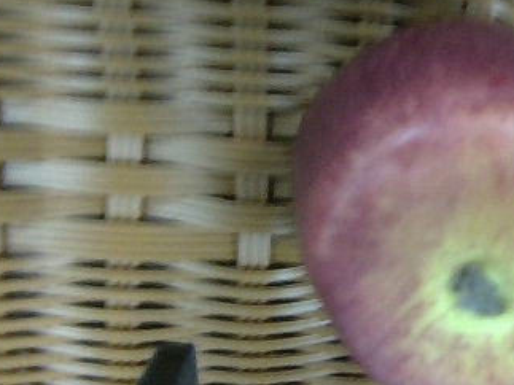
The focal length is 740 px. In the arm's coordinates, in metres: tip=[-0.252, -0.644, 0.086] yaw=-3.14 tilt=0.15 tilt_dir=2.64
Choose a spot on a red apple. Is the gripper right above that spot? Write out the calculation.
Red apple: at (478, 196)
Going straight down, the gripper lands at: (415, 355)
Gap right in the picture ≈ 0.012 m
Gap up in the picture ≈ 0.036 m
Picture right, in the arm's axes = (cos(yaw), sin(yaw)) = (cos(-3.14), sin(-3.14)) = (-1.000, -0.002)
Picture up, in the arm's axes = (-sin(yaw), cos(yaw)) = (0.002, -1.000)
Move = gap right · picture right + gap up · picture up = 0.012 · (-1.000, -0.002) + 0.036 · (0.002, -1.000) = (-0.012, -0.036) m
Goal = tip + move = (-0.252, -0.644) + (-0.012, -0.036) = (-0.264, -0.680) m
Distance to move = √((-0.012)² + (-0.036)²) = 0.038 m
Lined up (within 0.02 m)? 0.038 ≥ 0.02, so no
